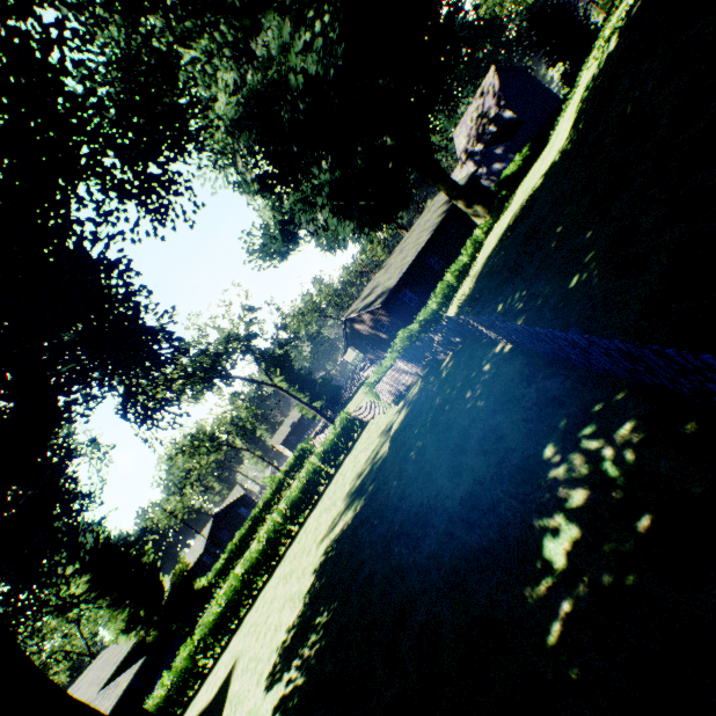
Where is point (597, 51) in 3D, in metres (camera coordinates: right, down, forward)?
(8.63, -11.04, 13.43)

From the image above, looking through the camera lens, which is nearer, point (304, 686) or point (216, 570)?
point (304, 686)

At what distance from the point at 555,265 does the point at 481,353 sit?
10.2 ft

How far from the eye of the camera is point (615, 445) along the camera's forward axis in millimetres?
5432

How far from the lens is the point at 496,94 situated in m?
51.5

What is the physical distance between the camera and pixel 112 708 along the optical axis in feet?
50.8

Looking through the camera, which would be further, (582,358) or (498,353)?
(498,353)

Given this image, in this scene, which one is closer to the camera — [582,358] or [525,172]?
[582,358]

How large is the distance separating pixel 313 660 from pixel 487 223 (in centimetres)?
2706

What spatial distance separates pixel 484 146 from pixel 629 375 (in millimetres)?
55820

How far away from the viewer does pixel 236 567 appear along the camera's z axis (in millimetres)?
43684

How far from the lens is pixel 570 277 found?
8677mm

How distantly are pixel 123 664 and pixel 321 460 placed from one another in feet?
83.0

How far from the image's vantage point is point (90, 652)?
5343 cm

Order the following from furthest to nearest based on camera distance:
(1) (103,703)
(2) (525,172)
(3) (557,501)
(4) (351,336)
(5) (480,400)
(4) (351,336)
(2) (525,172)
(1) (103,703)
(5) (480,400)
(3) (557,501)

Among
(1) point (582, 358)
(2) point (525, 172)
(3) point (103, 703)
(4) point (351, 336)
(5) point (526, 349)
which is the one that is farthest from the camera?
(4) point (351, 336)

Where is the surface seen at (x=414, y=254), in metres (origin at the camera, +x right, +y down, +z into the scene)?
(5.16, -9.50, 34.05)

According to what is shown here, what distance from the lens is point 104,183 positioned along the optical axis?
12.5 metres

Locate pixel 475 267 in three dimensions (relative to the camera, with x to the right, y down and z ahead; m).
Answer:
(6.11, -4.71, 19.28)

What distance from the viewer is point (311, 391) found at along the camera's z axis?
53.4m

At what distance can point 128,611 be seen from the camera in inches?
1334

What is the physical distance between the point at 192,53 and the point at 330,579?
2277 centimetres

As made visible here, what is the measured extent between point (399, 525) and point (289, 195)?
22.3m
